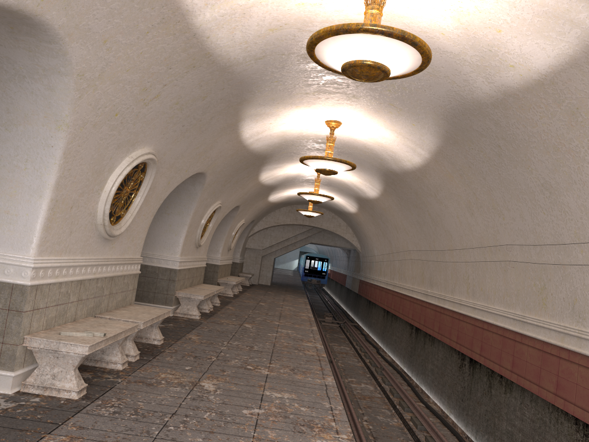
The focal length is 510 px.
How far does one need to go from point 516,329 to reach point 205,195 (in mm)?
6415

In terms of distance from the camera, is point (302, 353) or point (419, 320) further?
point (419, 320)

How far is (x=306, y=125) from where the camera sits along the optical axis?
9250 mm

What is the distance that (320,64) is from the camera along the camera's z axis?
14.4ft

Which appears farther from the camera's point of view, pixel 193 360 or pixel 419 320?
pixel 419 320

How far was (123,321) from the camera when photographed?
20.8ft

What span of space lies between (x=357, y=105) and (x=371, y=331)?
13.1 meters

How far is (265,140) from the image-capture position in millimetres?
9809

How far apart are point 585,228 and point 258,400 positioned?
3908mm

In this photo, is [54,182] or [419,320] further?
[419,320]

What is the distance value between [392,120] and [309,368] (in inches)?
157

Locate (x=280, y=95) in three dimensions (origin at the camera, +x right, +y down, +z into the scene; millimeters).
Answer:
(-204, -1816, 7371)

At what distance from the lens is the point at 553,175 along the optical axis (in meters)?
5.61

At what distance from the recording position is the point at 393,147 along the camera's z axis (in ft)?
30.4

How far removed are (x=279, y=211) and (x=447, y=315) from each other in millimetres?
13784

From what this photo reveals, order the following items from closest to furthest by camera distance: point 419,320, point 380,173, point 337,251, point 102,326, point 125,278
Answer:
1. point 102,326
2. point 125,278
3. point 380,173
4. point 419,320
5. point 337,251

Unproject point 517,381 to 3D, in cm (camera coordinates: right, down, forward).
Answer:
(302, 217, 689)

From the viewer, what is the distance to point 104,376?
5.54 meters

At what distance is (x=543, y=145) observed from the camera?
17.9 ft

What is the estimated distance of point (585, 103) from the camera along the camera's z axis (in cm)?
448

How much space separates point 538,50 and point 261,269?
2184 cm

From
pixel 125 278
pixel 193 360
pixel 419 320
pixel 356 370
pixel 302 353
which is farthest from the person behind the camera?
pixel 356 370

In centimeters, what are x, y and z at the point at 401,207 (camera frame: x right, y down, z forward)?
(263, -33, 1251)
